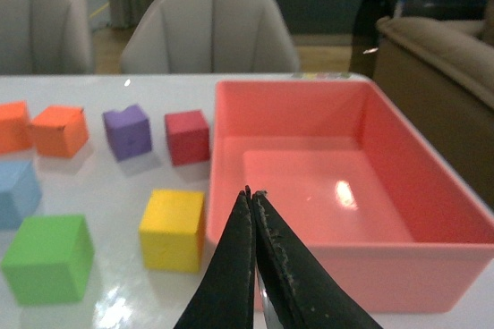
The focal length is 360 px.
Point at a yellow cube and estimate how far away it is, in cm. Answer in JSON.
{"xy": [173, 225], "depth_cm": 36.0}
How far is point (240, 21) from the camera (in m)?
0.995
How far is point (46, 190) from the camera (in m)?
0.509
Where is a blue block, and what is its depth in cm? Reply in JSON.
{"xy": [4, 192], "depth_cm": 41.1}
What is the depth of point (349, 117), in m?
0.580
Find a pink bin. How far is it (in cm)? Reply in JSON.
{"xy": [387, 217], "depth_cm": 44.8}
